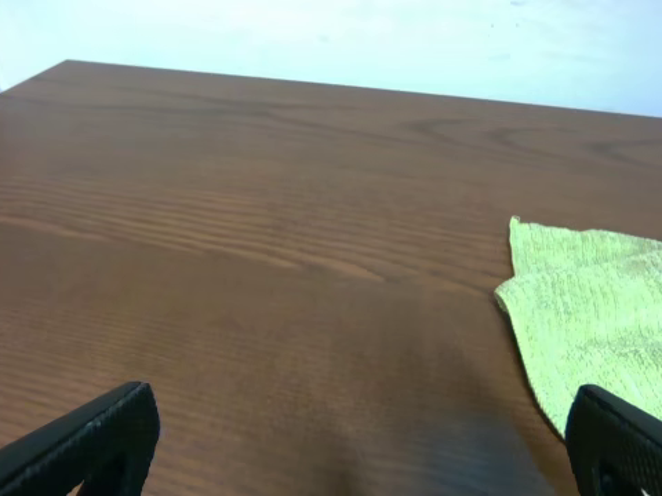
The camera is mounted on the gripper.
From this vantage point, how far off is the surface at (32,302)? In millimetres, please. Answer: 311 mm
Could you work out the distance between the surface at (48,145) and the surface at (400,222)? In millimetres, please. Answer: 364 mm
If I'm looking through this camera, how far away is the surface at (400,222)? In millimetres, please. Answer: 371 mm
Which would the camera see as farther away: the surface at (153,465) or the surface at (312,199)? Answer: the surface at (312,199)
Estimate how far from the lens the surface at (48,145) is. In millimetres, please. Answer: 467 mm
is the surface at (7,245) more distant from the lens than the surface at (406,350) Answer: yes
